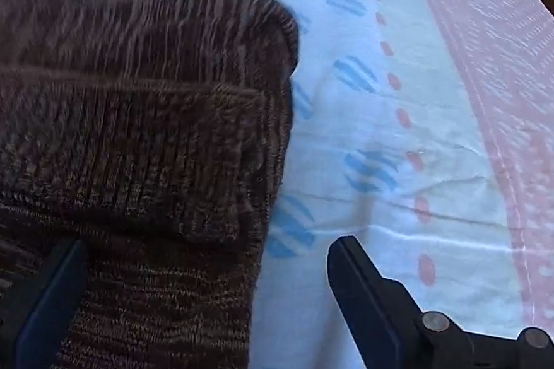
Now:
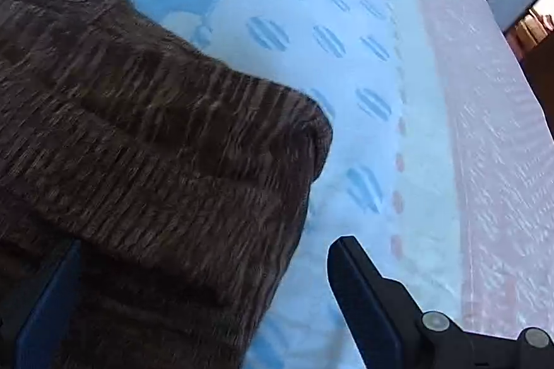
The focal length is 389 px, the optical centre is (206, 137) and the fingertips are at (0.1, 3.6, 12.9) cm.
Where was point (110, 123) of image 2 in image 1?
[98, 68]
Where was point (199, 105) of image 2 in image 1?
[170, 25]
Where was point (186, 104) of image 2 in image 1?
[160, 28]
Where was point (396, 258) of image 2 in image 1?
[405, 128]
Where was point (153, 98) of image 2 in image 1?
[132, 33]
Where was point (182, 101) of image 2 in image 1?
[156, 27]
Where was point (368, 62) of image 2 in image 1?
out of view
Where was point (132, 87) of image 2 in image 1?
[113, 31]
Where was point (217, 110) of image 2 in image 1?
[185, 24]
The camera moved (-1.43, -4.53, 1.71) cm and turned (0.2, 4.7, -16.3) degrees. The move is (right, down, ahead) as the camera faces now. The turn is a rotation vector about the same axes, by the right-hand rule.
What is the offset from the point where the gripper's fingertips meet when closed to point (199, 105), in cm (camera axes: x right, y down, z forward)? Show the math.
In image 1: (170, 25)
Lens distortion: small
With the camera's turn undone = (170, 25) rotated by (-0.2, -4.7, 16.3) degrees = (171, 15)
Parallax in y = 15 − 105 = -90 px
Pixels from centre = 15 − 137 = -122 px
Depth = (focal length × move down − pixels from centre × move ahead) / parallax = (389 × (-4.53) − (-122) × 1.71) / (-90) = (-1762.17 − (-208.62)) / (-90) = -1553.55 / (-90) = 17.3 cm
Right of the camera = (x − centre x) × depth / focal length = (199 − 206) × 17.3 / 389 = -0.3 cm
Down from the camera = (y − centre y) × depth / focal length = (105 − 137) × 17.3 / 389 = -1.4 cm
Offset = (right, down, depth) − fingertips = (-0.3, -1.4, 17.3) − (0.1, 3.6, 12.9) = (-0.4, -5.0, 4.4) cm
Between the fingers? no
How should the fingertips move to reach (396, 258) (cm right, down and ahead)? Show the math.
In image 1: (405, 128)
Lens distortion: too large to triangulate
Depth by eye ≈ 20.2 cm
Right of the camera ≈ 11.2 cm
Down from the camera ≈ 7.2 cm
Offset = (right, down, depth) − fingertips = (11.2, 7.2, 20.2) − (0.1, 3.6, 12.9) = (11.1, 3.6, 7.3) cm
Between the fingers? no
